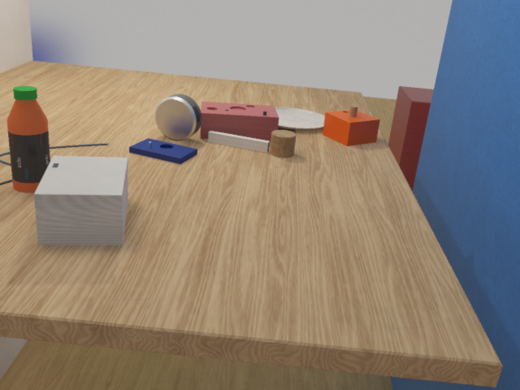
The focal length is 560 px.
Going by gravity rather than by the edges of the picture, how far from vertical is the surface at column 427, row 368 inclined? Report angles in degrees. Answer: 0
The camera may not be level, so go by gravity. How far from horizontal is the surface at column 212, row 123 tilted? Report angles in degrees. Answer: 90
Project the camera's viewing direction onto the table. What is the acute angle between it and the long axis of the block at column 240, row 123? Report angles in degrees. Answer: 83
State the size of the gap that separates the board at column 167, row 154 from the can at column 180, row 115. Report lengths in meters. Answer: 0.039
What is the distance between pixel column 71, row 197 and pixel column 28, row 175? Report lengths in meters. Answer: 0.177
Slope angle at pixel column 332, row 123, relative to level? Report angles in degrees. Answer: 90
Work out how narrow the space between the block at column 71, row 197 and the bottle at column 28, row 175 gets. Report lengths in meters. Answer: 0.038
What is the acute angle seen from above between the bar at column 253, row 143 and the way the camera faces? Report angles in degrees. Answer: 75
